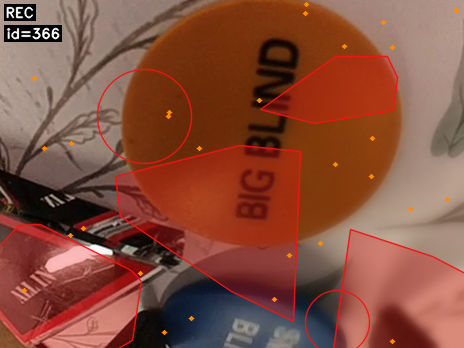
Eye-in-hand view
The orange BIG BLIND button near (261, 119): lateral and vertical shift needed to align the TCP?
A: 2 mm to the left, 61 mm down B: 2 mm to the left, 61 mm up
B
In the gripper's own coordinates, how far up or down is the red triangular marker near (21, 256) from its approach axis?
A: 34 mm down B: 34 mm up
B
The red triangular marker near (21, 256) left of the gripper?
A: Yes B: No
A
